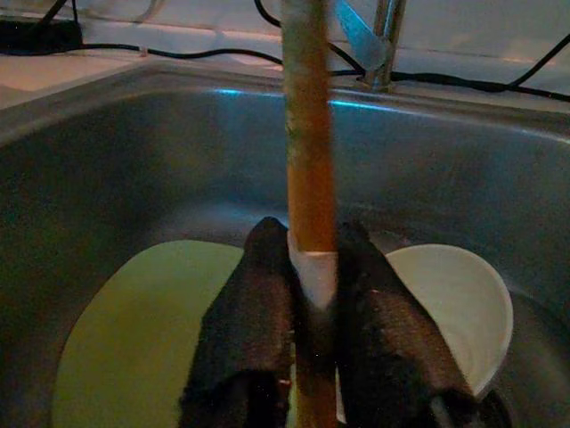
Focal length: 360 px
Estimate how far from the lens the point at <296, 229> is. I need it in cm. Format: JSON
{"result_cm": 6.8}

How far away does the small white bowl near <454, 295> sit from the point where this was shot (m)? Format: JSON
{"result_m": 0.263}

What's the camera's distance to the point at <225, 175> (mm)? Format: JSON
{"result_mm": 402}

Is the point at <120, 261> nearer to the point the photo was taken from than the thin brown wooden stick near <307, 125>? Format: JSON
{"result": false}

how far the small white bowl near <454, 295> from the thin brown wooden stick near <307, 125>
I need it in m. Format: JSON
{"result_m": 0.244}

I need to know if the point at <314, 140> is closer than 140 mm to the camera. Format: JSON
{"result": true}

